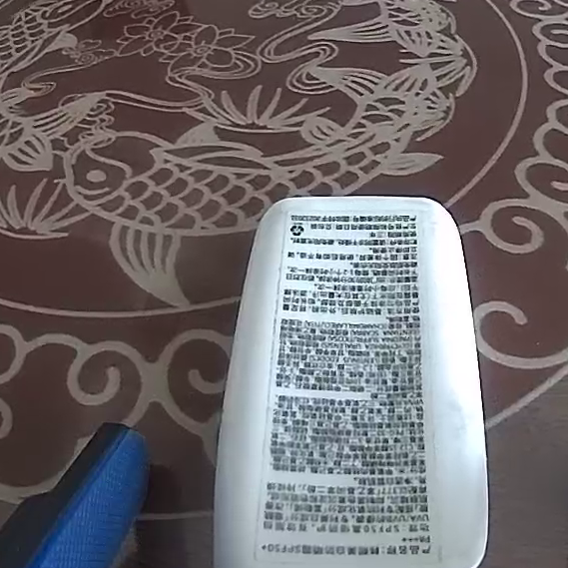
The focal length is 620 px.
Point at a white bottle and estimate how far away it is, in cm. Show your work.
Pixel: (352, 471)
Endpoints: (218, 452), (484, 452)
Size in pixels = 484 - 218 = 266 px
True size ≈ 4.7 cm
Depth = focal length * true size / size in pixels = 620 * 4.7 / 266 = 11.0 cm
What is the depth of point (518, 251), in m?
0.154
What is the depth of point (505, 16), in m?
0.225
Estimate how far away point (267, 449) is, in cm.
10.3
